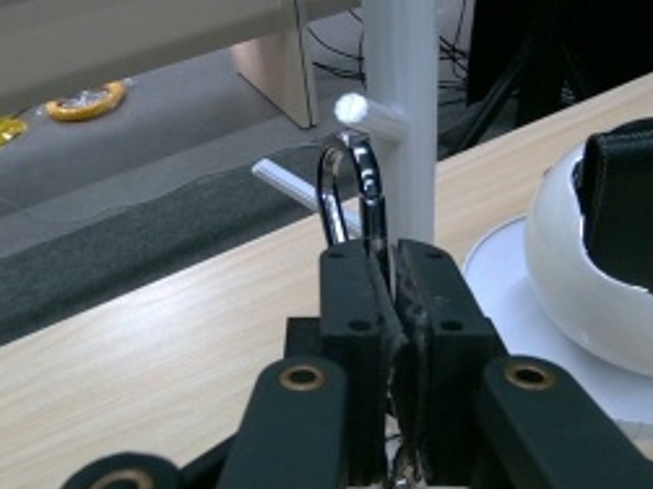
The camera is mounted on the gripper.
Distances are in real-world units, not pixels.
### Measure how far point (152, 258) and point (133, 3) are from each other. Answer in a sentence.
A straight line from point (152, 258) to point (133, 3) would be 0.61 metres long.

### Is point (464, 40) more distant from the camera than 1 metre? Reply YES or NO.
YES

### what's the real distance point (633, 248) to point (3, 251)
Answer in a sentence.
The Euclidean distance from point (633, 248) to point (3, 251) measures 1.61 metres.

### Find the depth of point (633, 248). Answer in a sentence.
The distance between the lens and point (633, 248) is 0.26 metres.

### Where along the depth axis is point (3, 251), counting from the camera? Answer in a sentence.
By my estimate, point (3, 251) is 1.52 metres from the camera.

### What depth does the camera see point (152, 258) at? Answer in a sentence.
Point (152, 258) has a depth from the camera of 1.45 metres.

### How far away does point (144, 180) sit from the point where this was shot? Answer in a sentence.
The photo places point (144, 180) at a depth of 1.71 metres.

